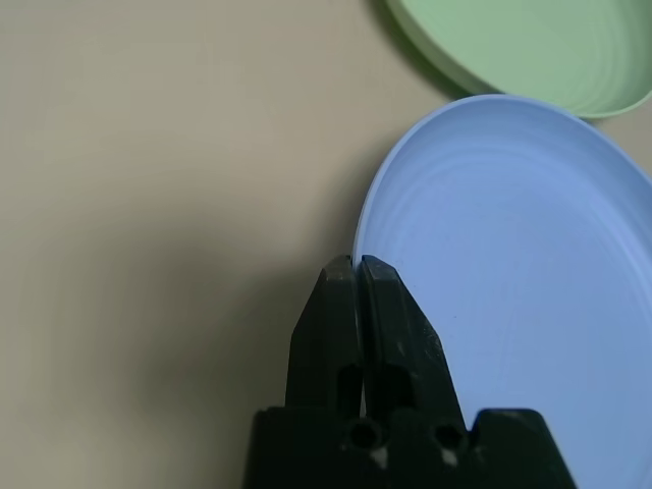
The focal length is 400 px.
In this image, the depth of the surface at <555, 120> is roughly seven inches.
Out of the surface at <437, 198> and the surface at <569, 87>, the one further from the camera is the surface at <569, 87>.
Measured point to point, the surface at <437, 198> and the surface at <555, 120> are three inches apart.
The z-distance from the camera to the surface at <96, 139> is seven inches.
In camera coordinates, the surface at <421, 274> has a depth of six inches.
